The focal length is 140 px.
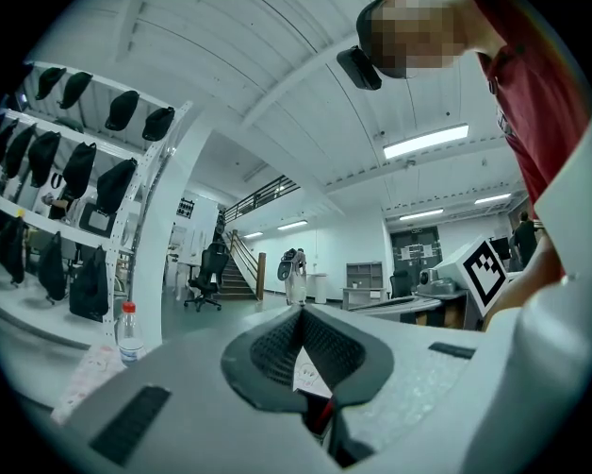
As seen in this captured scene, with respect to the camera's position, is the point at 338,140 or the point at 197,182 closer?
the point at 338,140

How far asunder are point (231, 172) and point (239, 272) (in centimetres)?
448.7

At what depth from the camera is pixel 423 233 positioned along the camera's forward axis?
4433mm

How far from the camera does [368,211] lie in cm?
357.6

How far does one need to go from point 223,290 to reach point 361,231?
3.795m

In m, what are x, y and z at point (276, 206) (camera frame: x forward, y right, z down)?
(4.106, -0.568, -0.901)

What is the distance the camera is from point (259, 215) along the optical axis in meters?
4.683

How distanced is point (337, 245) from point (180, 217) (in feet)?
21.526

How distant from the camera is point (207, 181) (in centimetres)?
599.3

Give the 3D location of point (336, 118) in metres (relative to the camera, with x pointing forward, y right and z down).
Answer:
(1.538, 0.529, -1.584)

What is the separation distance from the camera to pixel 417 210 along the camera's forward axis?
10.947ft

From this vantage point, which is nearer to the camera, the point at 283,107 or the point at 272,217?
the point at 283,107

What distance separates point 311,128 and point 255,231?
14.088 feet

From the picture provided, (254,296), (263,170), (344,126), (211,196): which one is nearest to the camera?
(344,126)

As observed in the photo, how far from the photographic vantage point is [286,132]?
71.36 inches

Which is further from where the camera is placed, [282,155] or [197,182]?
[197,182]

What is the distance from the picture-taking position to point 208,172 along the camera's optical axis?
5484mm

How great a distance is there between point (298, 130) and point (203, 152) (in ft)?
15.475

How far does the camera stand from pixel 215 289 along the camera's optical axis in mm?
2163

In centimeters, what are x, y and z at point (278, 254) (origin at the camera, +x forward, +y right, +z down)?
(496.6, -61.4, 61.6)

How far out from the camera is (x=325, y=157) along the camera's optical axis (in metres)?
2.247

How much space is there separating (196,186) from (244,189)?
7.898ft

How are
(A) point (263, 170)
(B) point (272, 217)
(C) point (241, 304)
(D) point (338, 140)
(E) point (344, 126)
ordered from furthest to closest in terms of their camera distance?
(A) point (263, 170)
(B) point (272, 217)
(C) point (241, 304)
(D) point (338, 140)
(E) point (344, 126)
